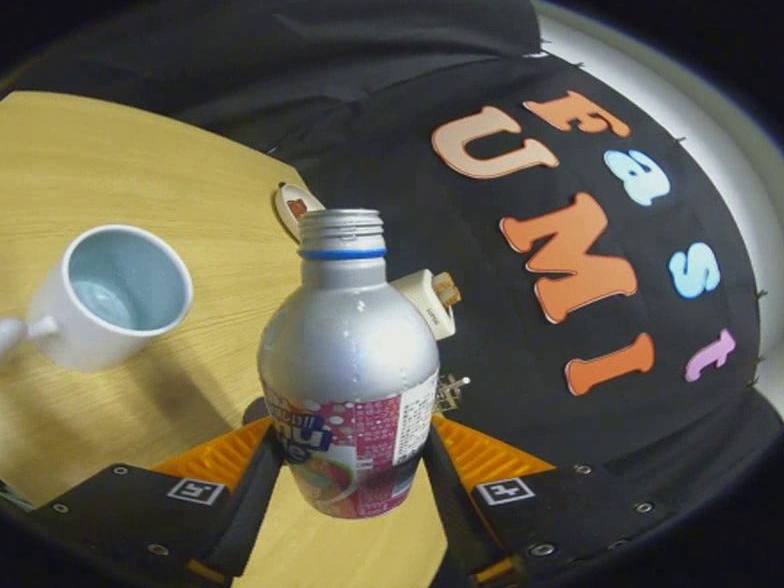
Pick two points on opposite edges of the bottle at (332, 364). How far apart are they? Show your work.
Actual span ≈ 5.8 cm
Edges: (258, 364), (439, 364)
Span in pixels = 439 - 258 = 181 px
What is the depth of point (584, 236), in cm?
66.6
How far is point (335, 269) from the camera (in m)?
0.099
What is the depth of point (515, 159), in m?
0.702
